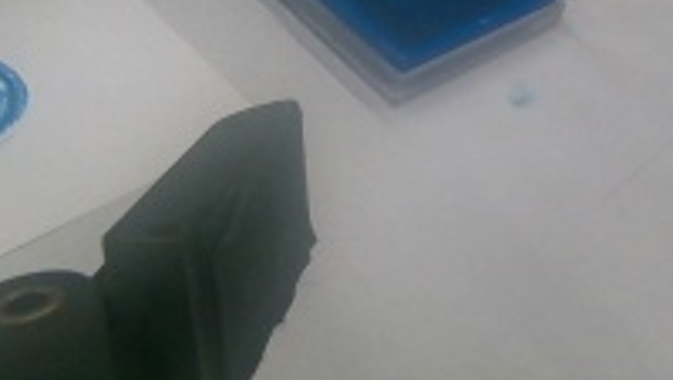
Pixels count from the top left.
pixel (287, 183) depth estimate - 9.2 centimeters
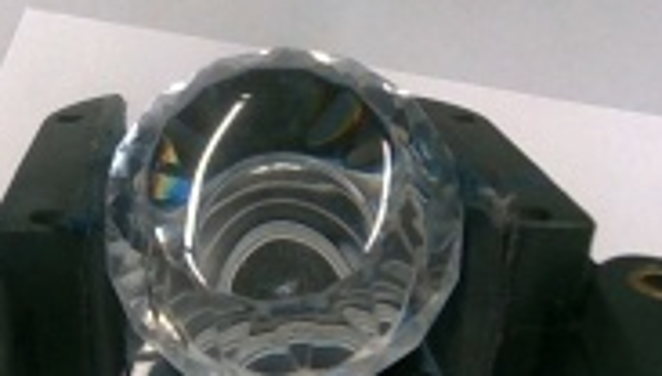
pixel (620, 341) depth estimate - 7.3 centimeters
